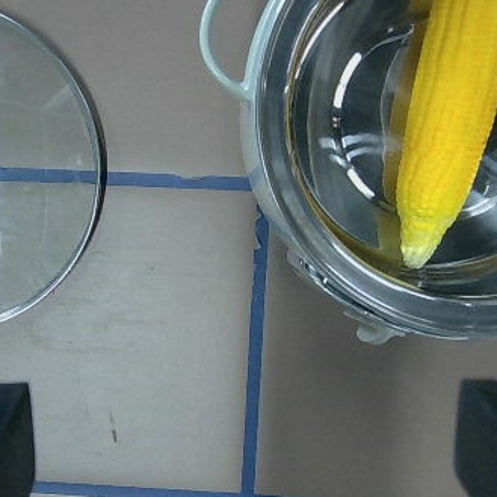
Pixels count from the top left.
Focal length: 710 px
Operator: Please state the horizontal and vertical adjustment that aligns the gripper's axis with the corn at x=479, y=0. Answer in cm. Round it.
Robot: 14 centimeters to the right, 11 centimeters up
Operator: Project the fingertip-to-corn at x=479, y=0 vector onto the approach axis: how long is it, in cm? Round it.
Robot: 27 centimeters
